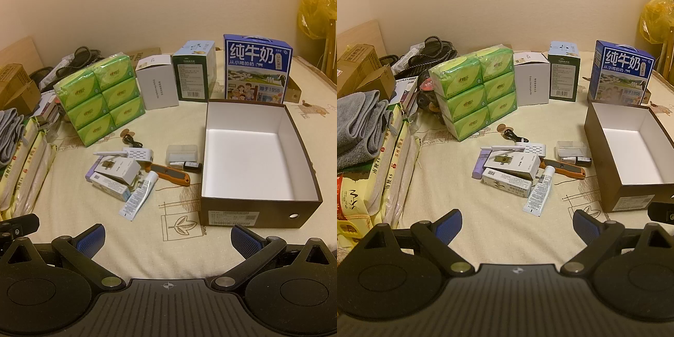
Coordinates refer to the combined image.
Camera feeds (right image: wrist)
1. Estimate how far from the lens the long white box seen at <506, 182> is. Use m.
0.473 m
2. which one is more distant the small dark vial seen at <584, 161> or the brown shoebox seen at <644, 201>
The small dark vial
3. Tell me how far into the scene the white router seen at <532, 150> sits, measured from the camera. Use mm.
518 mm
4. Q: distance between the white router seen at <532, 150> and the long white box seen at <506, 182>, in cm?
11.6 cm
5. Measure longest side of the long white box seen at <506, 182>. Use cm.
13.0 cm
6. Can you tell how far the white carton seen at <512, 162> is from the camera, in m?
0.486 m
